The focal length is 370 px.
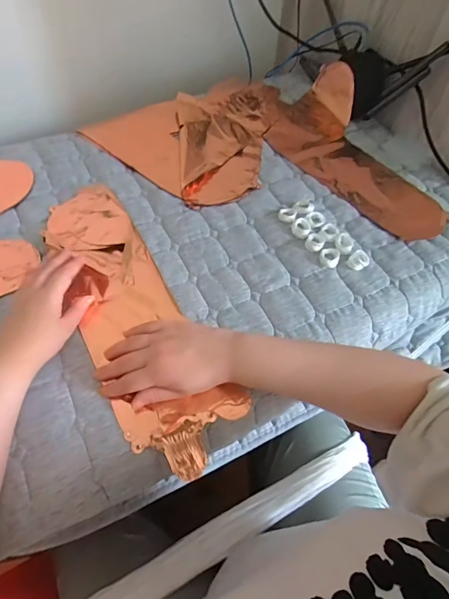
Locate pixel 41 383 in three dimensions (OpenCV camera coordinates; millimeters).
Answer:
(-217, 100, 435)

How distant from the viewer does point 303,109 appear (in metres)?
0.75

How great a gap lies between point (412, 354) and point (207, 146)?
21.68 inches

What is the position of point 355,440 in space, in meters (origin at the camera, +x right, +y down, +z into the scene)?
(0.222, 0.239, 0.628)

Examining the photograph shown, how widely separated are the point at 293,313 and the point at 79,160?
0.45 meters

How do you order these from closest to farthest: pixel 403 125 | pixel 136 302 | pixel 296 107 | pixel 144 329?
pixel 144 329, pixel 136 302, pixel 403 125, pixel 296 107

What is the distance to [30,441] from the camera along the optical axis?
39.9 centimetres

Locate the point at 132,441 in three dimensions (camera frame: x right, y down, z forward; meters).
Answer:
(-0.101, 0.157, 0.407)

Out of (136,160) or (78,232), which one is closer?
(78,232)

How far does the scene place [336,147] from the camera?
710 mm

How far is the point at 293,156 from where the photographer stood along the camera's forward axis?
759 mm

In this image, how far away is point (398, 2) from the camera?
1.984 ft

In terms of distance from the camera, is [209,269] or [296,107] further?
[296,107]

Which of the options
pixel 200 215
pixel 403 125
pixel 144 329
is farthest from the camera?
pixel 403 125

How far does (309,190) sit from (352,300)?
0.693 feet

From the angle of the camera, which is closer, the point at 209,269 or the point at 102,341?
the point at 102,341

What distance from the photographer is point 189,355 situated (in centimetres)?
41.0

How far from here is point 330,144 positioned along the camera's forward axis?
0.72 m

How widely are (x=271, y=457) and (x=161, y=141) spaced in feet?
1.93

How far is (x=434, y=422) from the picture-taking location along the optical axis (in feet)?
1.17

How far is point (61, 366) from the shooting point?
0.45 metres

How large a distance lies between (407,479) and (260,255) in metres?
0.33

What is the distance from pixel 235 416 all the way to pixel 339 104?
616 mm
